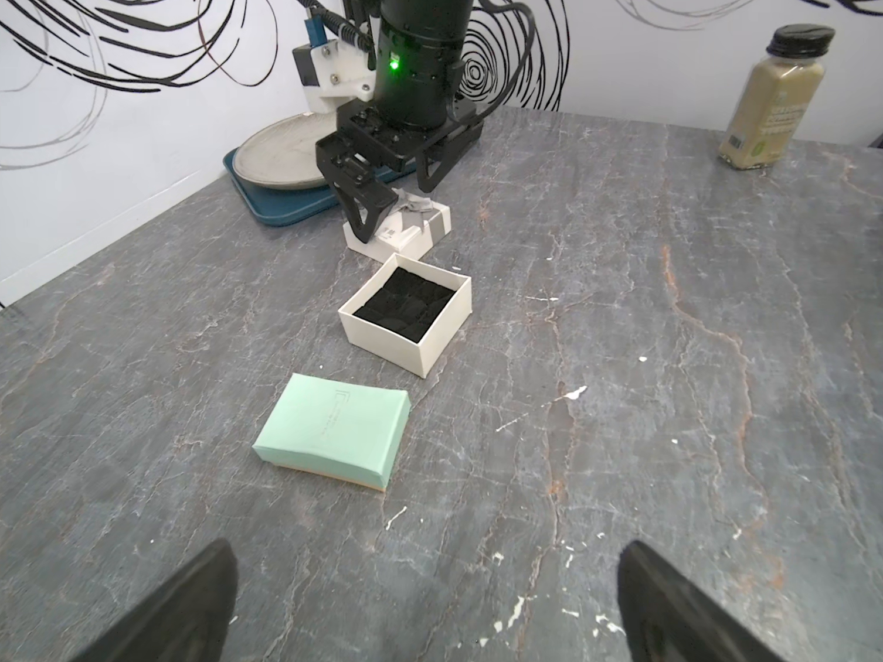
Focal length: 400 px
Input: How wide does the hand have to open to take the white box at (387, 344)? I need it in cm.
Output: About 8 centimeters across.
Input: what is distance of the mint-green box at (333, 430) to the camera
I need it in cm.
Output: Roughly 23 centimeters.
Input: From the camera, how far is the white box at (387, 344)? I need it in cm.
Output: 28 centimeters or so.
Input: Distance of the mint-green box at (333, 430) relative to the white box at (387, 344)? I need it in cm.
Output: It comes to 8 centimeters.
